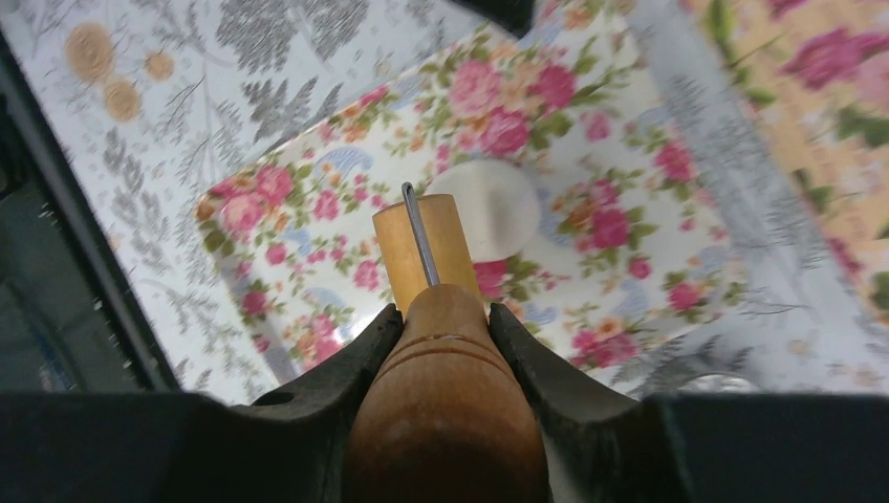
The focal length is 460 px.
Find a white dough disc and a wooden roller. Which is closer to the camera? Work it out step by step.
White dough disc: at (489, 186), depth ≈ 28.4 cm
Wooden roller: at (446, 442), depth ≈ 6.9 cm
Depths: 6.9 < 28.4
Closer to the camera: wooden roller
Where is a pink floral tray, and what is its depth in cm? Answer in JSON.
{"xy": [622, 277], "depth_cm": 27.8}
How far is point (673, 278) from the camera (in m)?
0.275
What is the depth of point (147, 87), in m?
0.315
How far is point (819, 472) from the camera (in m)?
0.031
